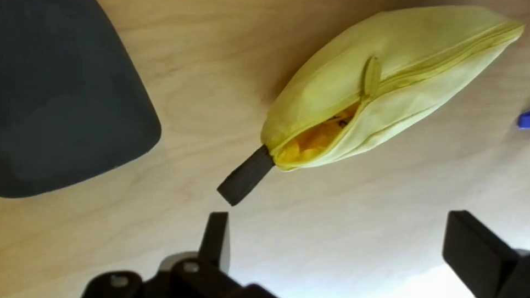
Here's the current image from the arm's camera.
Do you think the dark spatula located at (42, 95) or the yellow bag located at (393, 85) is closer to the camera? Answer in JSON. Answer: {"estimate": "dark spatula"}
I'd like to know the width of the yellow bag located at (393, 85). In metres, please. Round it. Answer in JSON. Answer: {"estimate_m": 0.08}
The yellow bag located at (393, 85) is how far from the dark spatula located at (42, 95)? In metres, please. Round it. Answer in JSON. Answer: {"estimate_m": 0.20}
